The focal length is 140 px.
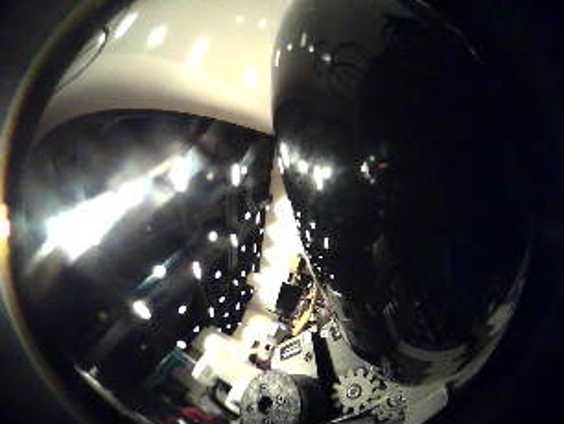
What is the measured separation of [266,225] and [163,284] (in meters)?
4.488

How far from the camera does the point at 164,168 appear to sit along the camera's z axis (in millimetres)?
2043

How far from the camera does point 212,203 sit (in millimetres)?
3511

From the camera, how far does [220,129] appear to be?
9.680ft

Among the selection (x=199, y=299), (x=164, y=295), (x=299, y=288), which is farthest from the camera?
(x=199, y=299)

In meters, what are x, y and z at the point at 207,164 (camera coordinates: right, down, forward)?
(-1.777, -1.122, 2.997)

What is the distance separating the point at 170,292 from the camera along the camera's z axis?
8.771 ft

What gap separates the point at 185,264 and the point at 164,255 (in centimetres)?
72.5

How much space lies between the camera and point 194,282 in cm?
345.5

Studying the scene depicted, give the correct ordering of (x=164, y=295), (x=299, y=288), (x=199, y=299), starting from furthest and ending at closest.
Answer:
(x=199, y=299)
(x=164, y=295)
(x=299, y=288)

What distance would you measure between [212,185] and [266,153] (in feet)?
8.197

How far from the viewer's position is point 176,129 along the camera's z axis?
202.3cm

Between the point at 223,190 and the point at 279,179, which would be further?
the point at 279,179

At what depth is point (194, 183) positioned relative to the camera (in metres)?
2.834

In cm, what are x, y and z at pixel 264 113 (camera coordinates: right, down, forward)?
(-28.1, -161.4, 198.5)

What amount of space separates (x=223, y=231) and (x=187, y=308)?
2843mm

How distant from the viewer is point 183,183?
247.8cm

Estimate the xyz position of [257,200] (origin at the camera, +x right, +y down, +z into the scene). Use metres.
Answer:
(-0.957, -0.461, 5.345)

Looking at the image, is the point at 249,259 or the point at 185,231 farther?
the point at 249,259

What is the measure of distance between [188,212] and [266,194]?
3.384 m

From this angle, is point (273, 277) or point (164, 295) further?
point (273, 277)

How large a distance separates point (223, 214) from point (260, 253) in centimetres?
319.0

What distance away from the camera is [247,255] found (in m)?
5.729
